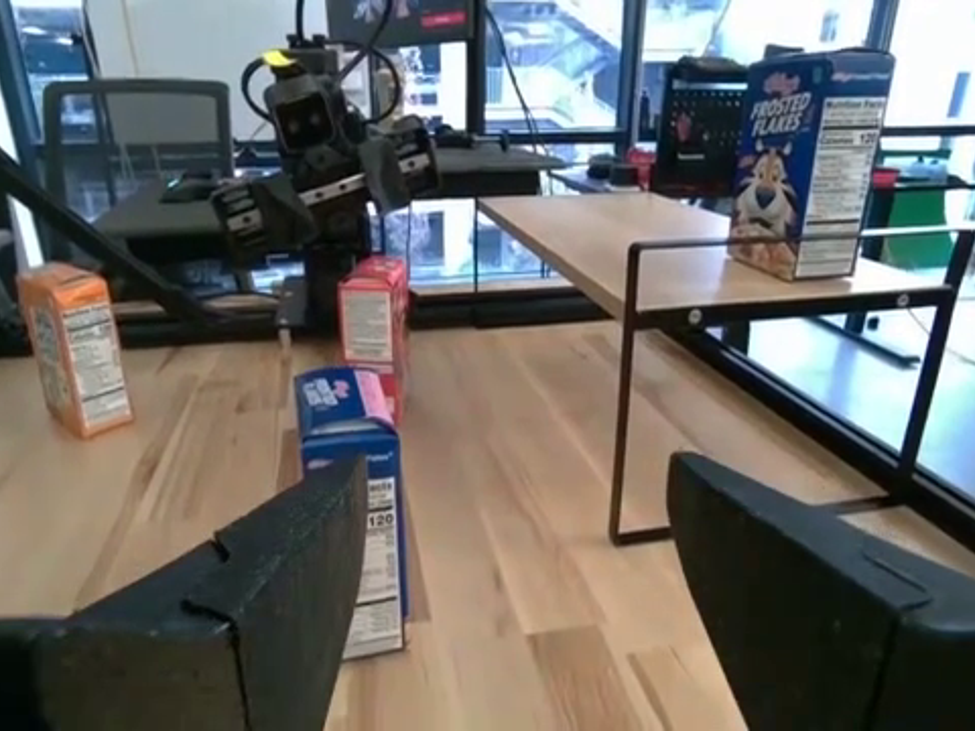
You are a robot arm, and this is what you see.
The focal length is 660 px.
### Whats the length of the orange box at pixel (x=66, y=301)
138 millimetres

### Teleop here, how wide is the blue cereal box at pixel (x=819, y=92) so I can set the jaws?
81 millimetres

### Along whichever side is longest, how long is the blue cereal box at pixel (x=819, y=92)?
121 millimetres

